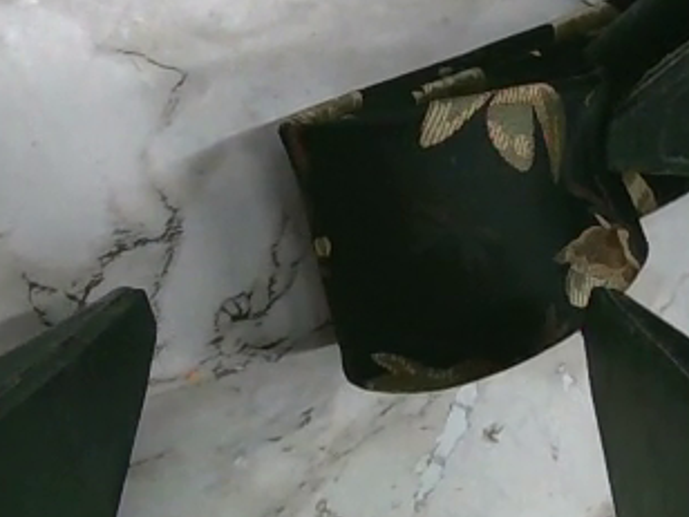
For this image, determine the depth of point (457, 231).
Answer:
Estimated at 157 mm.
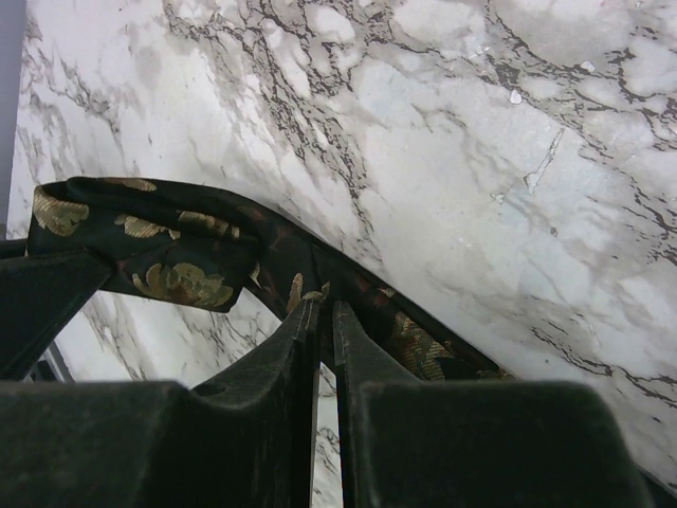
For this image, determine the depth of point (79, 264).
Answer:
Estimated at 140 mm.
